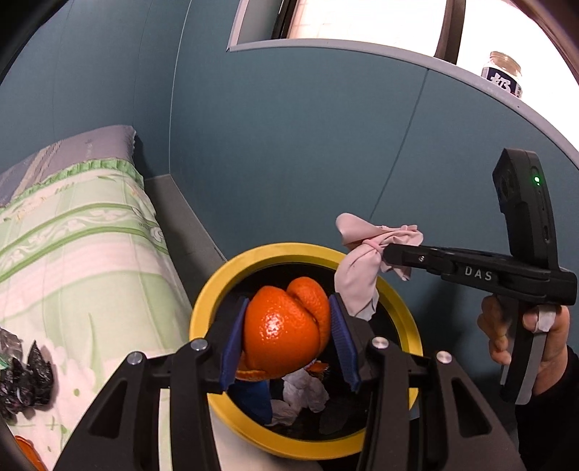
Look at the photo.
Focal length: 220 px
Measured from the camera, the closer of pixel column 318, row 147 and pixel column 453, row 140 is pixel column 453, row 140.
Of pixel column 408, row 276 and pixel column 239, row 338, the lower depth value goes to pixel column 239, row 338.
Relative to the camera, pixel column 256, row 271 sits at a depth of 285 mm.
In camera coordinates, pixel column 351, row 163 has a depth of 378 mm.
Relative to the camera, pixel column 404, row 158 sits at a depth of 300 mm.
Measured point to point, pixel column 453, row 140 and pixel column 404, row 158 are 90 mm apart.
